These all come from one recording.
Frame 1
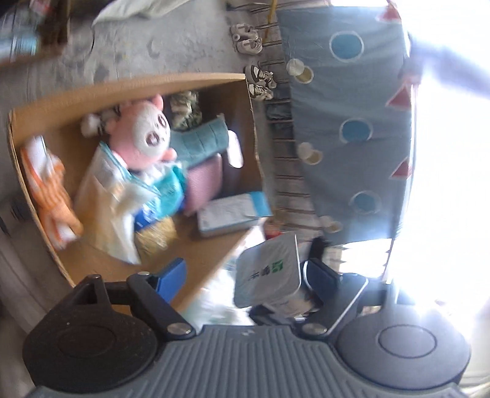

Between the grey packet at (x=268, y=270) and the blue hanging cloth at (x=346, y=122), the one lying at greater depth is the blue hanging cloth.
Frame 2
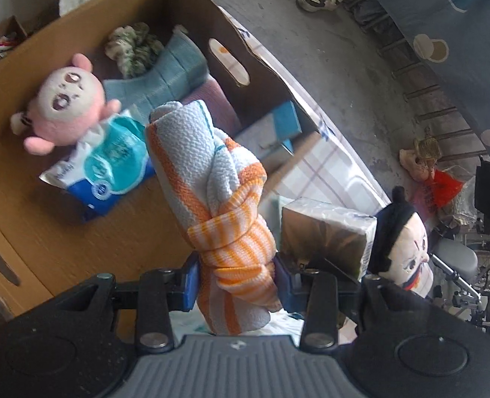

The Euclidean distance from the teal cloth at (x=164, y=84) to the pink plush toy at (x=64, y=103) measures 11.9 centimetres.
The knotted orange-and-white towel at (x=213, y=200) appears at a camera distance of 11.2 centimetres.
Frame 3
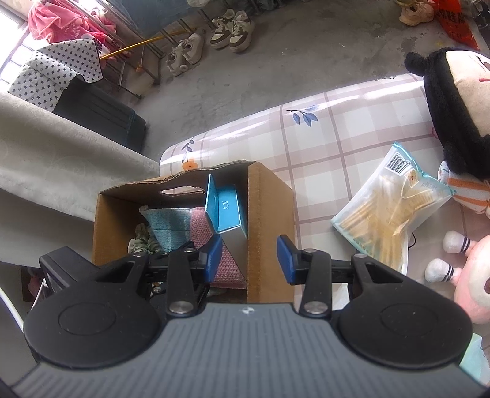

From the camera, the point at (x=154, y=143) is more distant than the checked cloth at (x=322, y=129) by 85.9 centimetres.
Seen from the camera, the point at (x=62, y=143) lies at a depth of 61.7 centimetres.
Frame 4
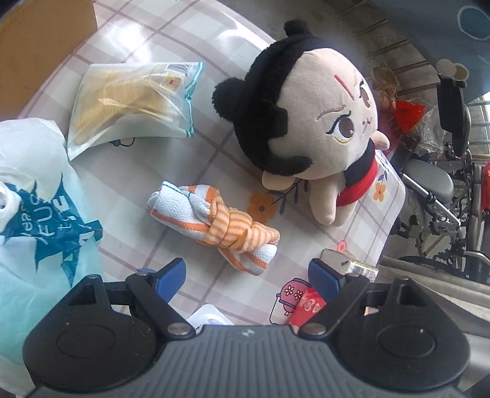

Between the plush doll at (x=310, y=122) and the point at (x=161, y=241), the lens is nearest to the plush doll at (x=310, y=122).
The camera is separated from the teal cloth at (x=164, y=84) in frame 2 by 30.6 centimetres.
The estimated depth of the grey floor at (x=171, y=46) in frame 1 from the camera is 82.9 centimetres.
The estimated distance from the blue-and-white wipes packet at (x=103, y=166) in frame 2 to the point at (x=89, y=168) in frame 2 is 1.8 centimetres.
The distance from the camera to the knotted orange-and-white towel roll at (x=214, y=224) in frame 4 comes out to 19.4 centimetres.
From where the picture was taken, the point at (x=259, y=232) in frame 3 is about 19.7 centimetres away.
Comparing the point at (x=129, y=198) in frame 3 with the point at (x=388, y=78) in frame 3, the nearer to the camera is the point at (x=388, y=78) in frame 3.
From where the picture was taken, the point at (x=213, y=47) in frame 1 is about 109.0 centimetres away.
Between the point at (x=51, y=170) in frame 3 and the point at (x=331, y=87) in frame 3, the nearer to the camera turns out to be the point at (x=51, y=170) in frame 3.
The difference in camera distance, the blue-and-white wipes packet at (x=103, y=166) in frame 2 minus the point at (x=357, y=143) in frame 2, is -87.4 centimetres.
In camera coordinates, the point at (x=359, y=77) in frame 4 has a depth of 17.6 centimetres.
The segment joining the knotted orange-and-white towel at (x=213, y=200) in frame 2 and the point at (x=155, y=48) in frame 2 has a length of 31.6 centimetres.
